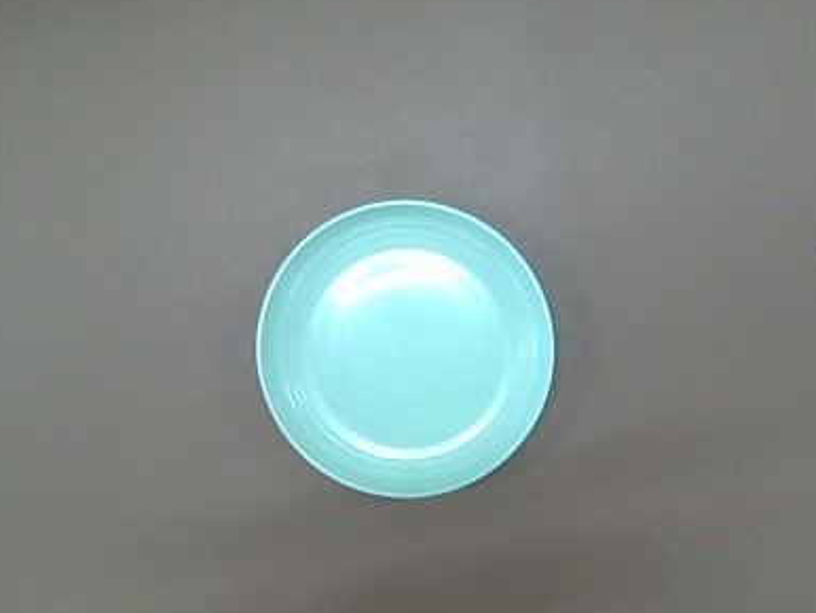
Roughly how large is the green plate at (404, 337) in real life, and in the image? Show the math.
Real size ≈ 19.6 cm
Edges: (405, 201), (405, 495)
Size in the image = 495 − 201 = 294 px
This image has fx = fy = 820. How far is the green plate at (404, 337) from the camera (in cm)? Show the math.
Distance = focal length × real size ÷ size in the image = 820 × 19.6 ÷ 294 = 54.7 cm
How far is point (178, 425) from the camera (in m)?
0.575
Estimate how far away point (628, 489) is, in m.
0.578
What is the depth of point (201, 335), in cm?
56.9
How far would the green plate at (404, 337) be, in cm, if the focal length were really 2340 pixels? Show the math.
Distance = focal length × real size ÷ size in the image = 2340 × 19.6 ÷ 294 = 156.0 cm
